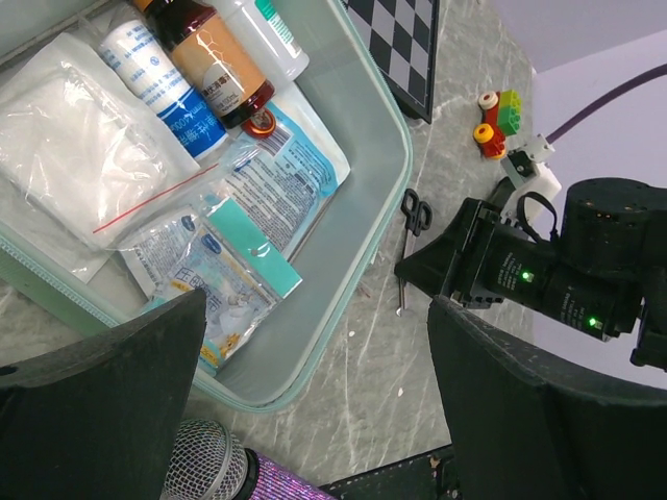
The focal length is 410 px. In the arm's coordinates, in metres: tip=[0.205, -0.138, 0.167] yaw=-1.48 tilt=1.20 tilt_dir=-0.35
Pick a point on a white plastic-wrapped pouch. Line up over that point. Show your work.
White plastic-wrapped pouch: at (89, 155)
Where the gripper would land: (151, 300)
Offset right in the picture ~ -0.042 m
Offset up in the picture ~ 0.076 m
Picture right, in the arm's axes = (cos(yaw), sin(yaw)) = (cos(-1.48), sin(-1.48)) = (0.091, -0.996)
Picture up, in the arm's axes = (-sin(yaw), cos(yaw)) = (0.996, 0.091)
Move = offset right * picture right + offset up * picture up = -0.042 * (0.091, -0.996) + 0.076 * (0.996, 0.091) = (0.072, 0.049) m
New position = tip + move = (0.205, -0.138) + (0.072, 0.049) = (0.277, -0.089) m
Length of the move = sqrt(0.072**2 + 0.049**2) = 0.087 m
Lined up before moving (within 0.02 m)? 0.087 >= 0.02, so no
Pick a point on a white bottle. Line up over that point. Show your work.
White bottle: at (253, 21)
Where the gripper would land: (151, 300)
Offset right in the picture ~ 0.041 m
Offset up in the picture ~ 0.187 m
Picture right, in the arm's axes = (cos(yaw), sin(yaw)) = (cos(-1.48), sin(-1.48)) = (0.091, -0.996)
Picture up, in the arm's axes = (-sin(yaw), cos(yaw)) = (0.996, 0.091)
Move = offset right * picture right + offset up * picture up = 0.041 * (0.091, -0.996) + 0.187 * (0.996, 0.091) = (0.190, -0.024) m
New position = tip + move = (0.205, -0.138) + (0.190, -0.024) = (0.395, -0.162) m
Length of the move = sqrt(0.190**2 + (-0.024)**2) = 0.192 m
Lined up before moving (within 0.02 m)? 0.192 >= 0.02, so no
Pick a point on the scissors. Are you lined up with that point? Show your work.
Scissors: at (418, 210)
Where the gripper would land: (151, 300)
Offset right in the picture ~ 0.316 m
Offset up in the picture ~ 0.111 m
Picture right, in the arm's axes = (cos(yaw), sin(yaw)) = (cos(-1.48), sin(-1.48)) = (0.091, -0.996)
Picture up, in the arm's axes = (-sin(yaw), cos(yaw)) = (0.996, 0.091)
Move = offset right * picture right + offset up * picture up = 0.316 * (0.091, -0.996) + 0.111 * (0.996, 0.091) = (0.139, -0.305) m
New position = tip + move = (0.205, -0.138) + (0.139, -0.305) = (0.344, -0.443) m
Length of the move = sqrt(0.139**2 + (-0.305)**2) = 0.335 m
Lined up (within 0.02 m)? 0.335 >= 0.02, so no
